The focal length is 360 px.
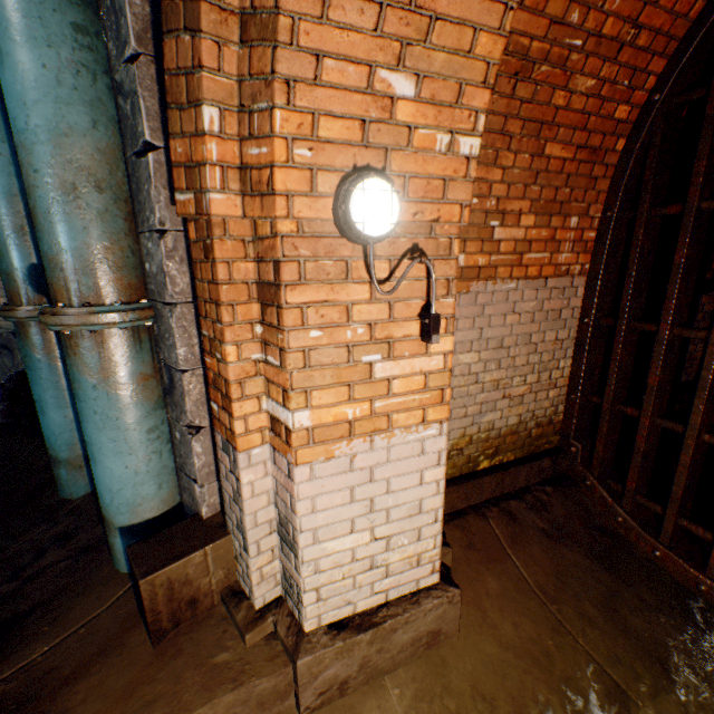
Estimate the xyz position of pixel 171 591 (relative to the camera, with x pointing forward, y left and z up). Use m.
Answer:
(1.98, 1.03, -1.30)

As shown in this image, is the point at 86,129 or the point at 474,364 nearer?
the point at 86,129

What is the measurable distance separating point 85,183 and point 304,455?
181 centimetres

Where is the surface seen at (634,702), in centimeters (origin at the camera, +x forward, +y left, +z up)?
(199, -155, -192)

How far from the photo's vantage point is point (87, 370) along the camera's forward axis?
2.08 m

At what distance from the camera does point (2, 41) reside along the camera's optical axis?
65.6 inches

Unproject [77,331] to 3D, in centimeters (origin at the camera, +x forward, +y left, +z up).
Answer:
(202, 158, 14)

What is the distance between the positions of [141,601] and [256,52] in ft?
8.88

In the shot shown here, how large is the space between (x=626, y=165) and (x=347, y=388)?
282cm

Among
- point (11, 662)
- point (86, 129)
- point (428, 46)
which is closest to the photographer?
point (428, 46)

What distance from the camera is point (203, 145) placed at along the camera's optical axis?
4.60 feet

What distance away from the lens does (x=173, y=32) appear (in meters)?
1.39

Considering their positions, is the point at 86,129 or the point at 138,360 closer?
the point at 86,129

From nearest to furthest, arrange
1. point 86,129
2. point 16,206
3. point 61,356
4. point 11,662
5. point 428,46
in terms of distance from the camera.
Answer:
1. point 428,46
2. point 86,129
3. point 11,662
4. point 16,206
5. point 61,356

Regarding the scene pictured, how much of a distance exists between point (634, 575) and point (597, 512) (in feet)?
1.77

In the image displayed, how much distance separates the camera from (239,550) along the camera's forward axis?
211 cm

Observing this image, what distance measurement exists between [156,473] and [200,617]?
90 centimetres

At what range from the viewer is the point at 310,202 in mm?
1373

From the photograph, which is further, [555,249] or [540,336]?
[540,336]

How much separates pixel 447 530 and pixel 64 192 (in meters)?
3.29

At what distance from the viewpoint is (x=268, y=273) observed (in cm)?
154

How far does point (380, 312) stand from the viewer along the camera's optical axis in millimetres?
1640

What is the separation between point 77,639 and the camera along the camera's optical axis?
6.96ft
